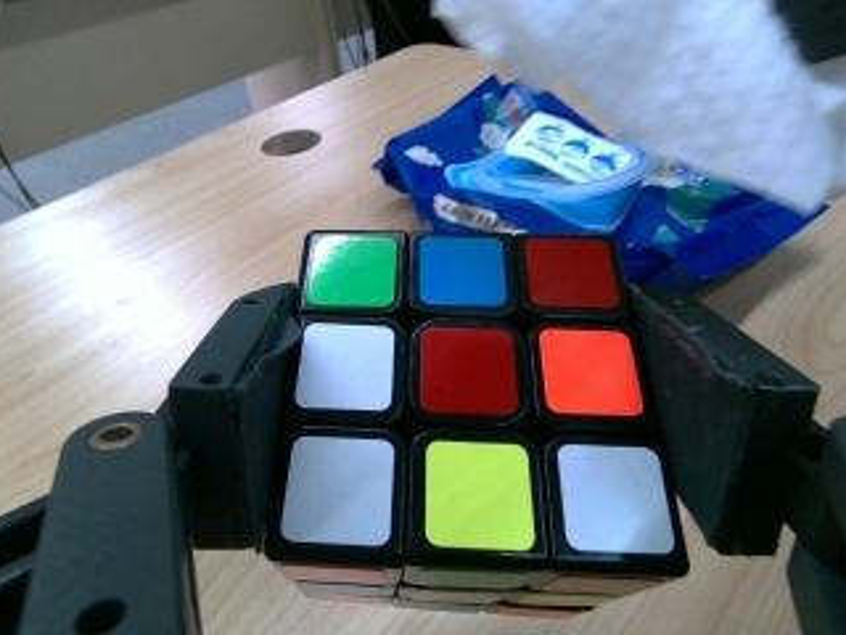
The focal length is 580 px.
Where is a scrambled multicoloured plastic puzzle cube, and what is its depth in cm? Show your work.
Location: (474, 411)
Edges: (283, 420), (656, 427)
Apparent size = √((656 - 283)² + (427 - 420)²) = 373 px
Real size ≈ 5.8 cm
Depth = focal length × real size / apparent size = 580 × 5.8 / 373 = 9.0 cm
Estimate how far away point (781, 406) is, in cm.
7.0
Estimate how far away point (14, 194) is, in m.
1.394
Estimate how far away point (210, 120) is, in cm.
222.6
